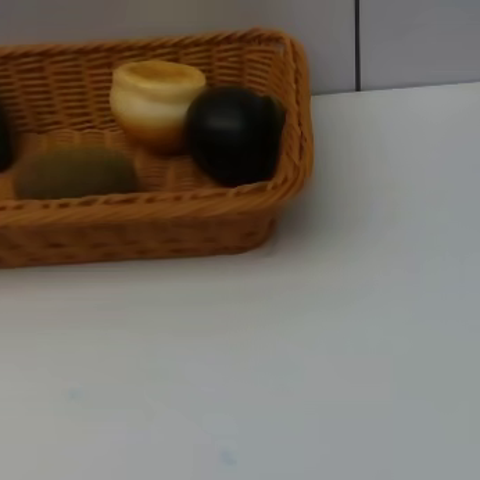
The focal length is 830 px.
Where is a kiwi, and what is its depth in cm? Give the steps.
Position in the image: (61, 172)
Edge pixels: (15, 177), (133, 168)
Apparent span = √((133 − 15)² + (177 − 168)²) = 118 px
Real span ≈ 7.8 cm
Distance = focal length × real span / apparent span = 830 × 7.8 / 118 = 54.9 cm
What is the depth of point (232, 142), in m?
0.546
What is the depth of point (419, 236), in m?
0.558
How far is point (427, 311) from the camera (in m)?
0.512
